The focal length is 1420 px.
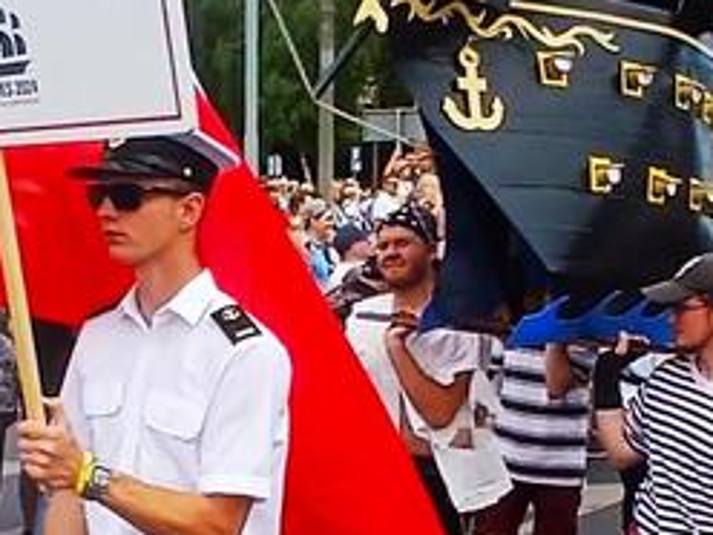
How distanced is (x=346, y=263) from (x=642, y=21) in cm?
524

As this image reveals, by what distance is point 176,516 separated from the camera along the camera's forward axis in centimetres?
266

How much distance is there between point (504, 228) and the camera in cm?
402

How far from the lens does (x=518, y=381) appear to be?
531 cm

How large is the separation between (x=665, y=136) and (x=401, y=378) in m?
1.34

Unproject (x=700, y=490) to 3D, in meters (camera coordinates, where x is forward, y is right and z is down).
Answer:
(3.55, 0.87, 0.56)

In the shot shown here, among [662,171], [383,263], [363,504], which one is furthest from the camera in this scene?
[383,263]

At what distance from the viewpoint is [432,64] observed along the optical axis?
147 inches

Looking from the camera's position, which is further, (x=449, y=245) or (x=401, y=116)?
(x=401, y=116)

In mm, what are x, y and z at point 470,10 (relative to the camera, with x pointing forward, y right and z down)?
(3756, 301, -678)

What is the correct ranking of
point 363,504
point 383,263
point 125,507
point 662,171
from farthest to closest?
point 383,263, point 662,171, point 363,504, point 125,507

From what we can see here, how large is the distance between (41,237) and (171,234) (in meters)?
1.00

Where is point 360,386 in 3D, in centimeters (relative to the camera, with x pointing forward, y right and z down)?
(332, 1, 28)

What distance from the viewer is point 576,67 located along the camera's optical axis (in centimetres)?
387

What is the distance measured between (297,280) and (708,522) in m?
1.21

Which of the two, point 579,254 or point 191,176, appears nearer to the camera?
point 191,176

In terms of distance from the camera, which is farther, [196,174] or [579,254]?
[579,254]

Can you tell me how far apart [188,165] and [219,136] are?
500 mm

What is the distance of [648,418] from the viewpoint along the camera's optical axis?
3702 mm

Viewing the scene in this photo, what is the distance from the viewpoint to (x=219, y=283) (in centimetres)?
320

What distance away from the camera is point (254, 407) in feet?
9.08

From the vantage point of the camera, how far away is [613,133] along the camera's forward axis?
3880 millimetres

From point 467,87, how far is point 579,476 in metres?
2.02
